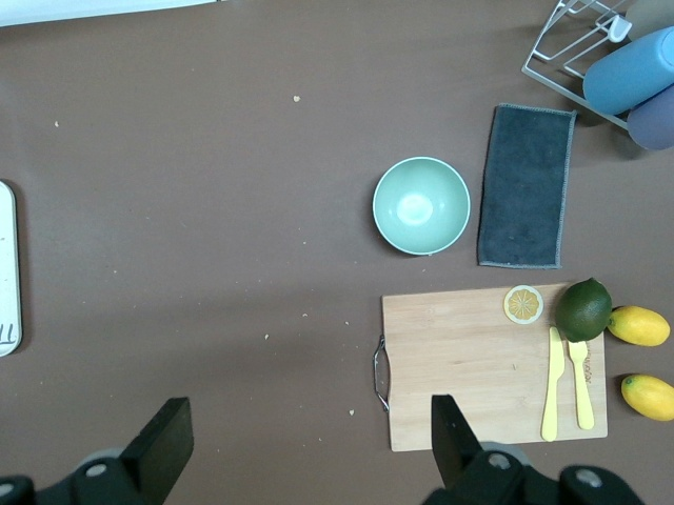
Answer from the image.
Input: Can you tell how far the wooden cutting board at (x=489, y=369) is from the camera, in centimetres? Roughly is fine. Say it as you would aloud.
Output: sixty centimetres
Input: Depth reading at the spot at pixel (x=602, y=178), in centimetres? Roughly is fine. Say it as you would aloud.
Output: sixty centimetres
Input: How far does the spot at pixel (x=34, y=317) lie from the point of view of this shot, in centimetres? Roughly is fine. Say it as you would aloud.
Output: sixty centimetres
Input: How far away does the spot at pixel (x=348, y=178) sit from the point where this was shot, in centimetres? Roughly is fine. Say it as you would aloud.
Output: sixty centimetres
